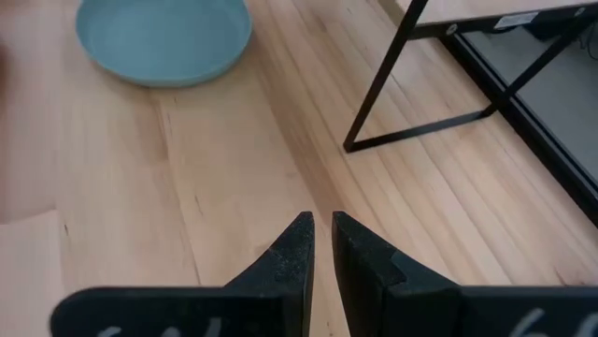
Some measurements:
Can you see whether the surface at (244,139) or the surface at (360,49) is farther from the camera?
The surface at (360,49)
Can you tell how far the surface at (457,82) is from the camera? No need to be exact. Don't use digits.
Three hundred eighty-six millimetres
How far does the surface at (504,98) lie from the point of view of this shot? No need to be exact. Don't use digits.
Three hundred thirty-six millimetres
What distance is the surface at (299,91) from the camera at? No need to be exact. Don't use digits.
Three hundred thirty-seven millimetres
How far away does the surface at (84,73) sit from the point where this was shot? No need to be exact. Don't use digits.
Three hundred six millimetres
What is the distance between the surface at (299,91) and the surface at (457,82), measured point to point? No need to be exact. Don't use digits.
Two hundred ten millimetres
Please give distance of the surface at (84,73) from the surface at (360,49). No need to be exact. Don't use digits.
Three hundred fourteen millimetres
